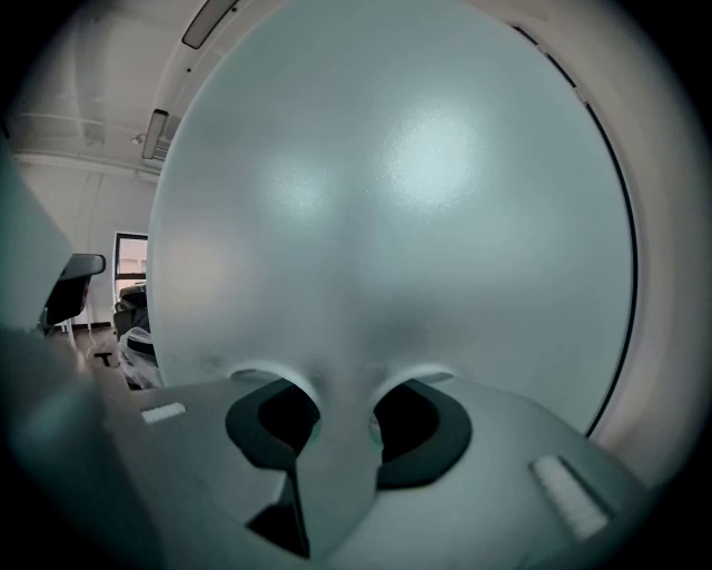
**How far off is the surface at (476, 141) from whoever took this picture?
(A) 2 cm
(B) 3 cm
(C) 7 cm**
(C)

